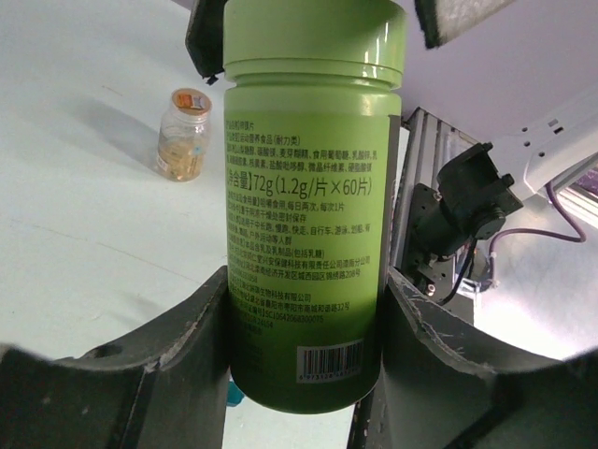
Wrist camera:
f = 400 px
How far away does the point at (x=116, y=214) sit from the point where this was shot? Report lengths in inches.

15.9 inches.

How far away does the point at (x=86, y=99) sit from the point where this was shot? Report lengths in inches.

18.5 inches.

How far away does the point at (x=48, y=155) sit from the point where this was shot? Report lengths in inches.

16.2 inches.

